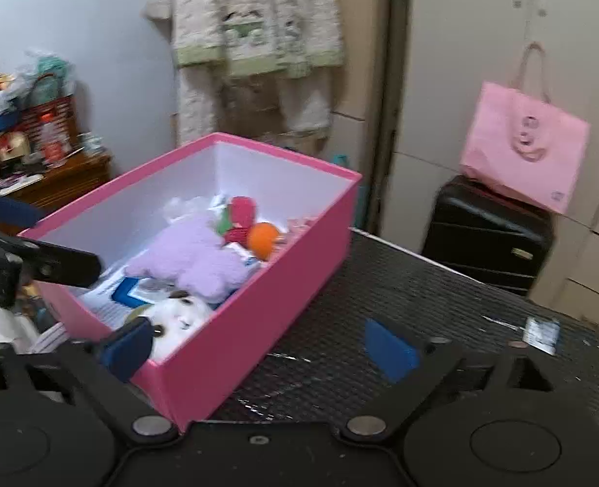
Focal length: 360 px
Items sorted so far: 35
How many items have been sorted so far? So far, 35 items have been sorted.
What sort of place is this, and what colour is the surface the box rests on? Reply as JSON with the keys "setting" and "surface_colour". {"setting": "indoor room", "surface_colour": "black"}
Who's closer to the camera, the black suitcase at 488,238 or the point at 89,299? point at 89,299
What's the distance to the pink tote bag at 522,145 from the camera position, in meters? 0.778
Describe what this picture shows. A pink box holding soft toys and other small items sits on a dark surface in a room, with a pink bag on top of a black suitcase behind it and black gripper parts in the foreground.
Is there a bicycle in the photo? No, there isn't.
